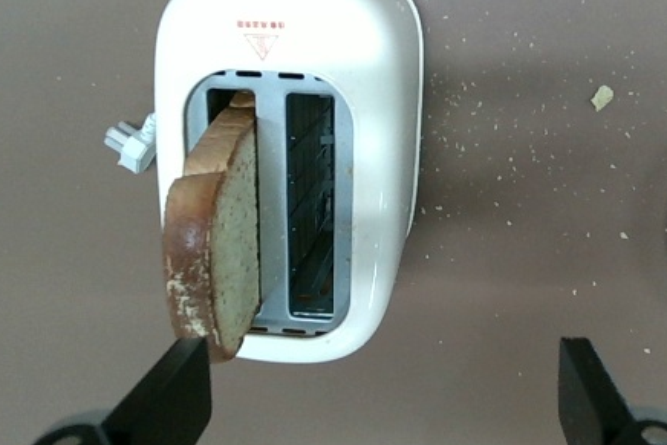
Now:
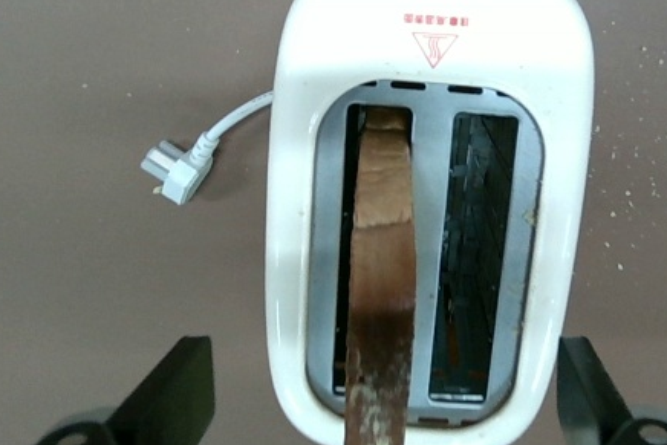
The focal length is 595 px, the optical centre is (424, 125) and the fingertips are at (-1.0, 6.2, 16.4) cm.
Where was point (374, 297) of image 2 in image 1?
[179, 221]
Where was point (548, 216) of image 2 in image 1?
[359, 171]
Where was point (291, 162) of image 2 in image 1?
[168, 134]
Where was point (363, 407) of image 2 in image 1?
[176, 296]
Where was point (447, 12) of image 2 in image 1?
[268, 18]
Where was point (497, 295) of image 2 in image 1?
[334, 234]
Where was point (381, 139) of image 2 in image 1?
[232, 115]
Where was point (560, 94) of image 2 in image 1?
[359, 77]
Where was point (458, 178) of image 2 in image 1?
[328, 145]
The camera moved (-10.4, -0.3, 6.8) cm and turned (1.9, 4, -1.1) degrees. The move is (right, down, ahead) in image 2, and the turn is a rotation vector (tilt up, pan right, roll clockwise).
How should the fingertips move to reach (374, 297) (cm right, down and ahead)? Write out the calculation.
Same point in image 1: (179, 221)
Lens distortion: small
Corrected for the turn = (179, 221) rotated by (-1.9, -4, 1.1) degrees = (125, 239)
Disparity in x = 125 − 374 = -249 px
Pixels from centre = 125 − 424 = -299 px
Depth = (focal length × move right − pixels from centre × move ahead) ÷ disparity = (595 × (-10.4) − (-299) × 6.8) ÷ (-249) = (-6188 − (-2033.2)) ÷ (-249) = -4154.8 ÷ (-249) = 16.7 cm
Right of the camera = (x − centre x) × depth ÷ focal length = (374 − 424) × 16.7 ÷ 595 = -1.4 cm
Down from the camera = (y − centre y) × depth ÷ focal length = (297 − 125) × 16.7 ÷ 595 = 4.8 cm
From the fingertips = (right, down, depth) − fingertips = (-1.4, 4.8, 16.7) − (-1.0, 6.2, 16.4) = (-0.4, -1.4, 0.3) cm
Would closing now pinch that exact spot? maybe
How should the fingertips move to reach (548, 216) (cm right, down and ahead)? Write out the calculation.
Same point in image 1: (359, 171)
Lens distortion: small
Corrected for the turn = (359, 171) rotated by (-1.9, -4, 1.1) degrees = (315, 190)
Disparity in x = 315 − 548 = -233 px
Pixels from centre = 315 − 424 = -109 px
Depth = (focal length × move right − pixels from centre × move ahead) ÷ disparity = (595 × (-10.4) − (-109) × 6.8) ÷ (-233) = (-6188 − (-741.2)) ÷ (-233) = -5446.8 ÷ (-233) = 23.4 cm
Right of the camera = (x − centre x) × depth ÷ focal length = (548 − 424) × 23.4 ÷ 595 = 4.9 cm
Down from the camera = (y − centre y) × depth ÷ focal length = (216 − 125) × 23.4 ÷ 595 = 3.6 cm
From the fingertips = (right, down, depth) − fingertips = (4.9, 3.6, 23.4) − (-1.0, 6.2, 16.4) = (5.9, -2.6, 7.0) cm
Would closing now pinch that exact spot? no
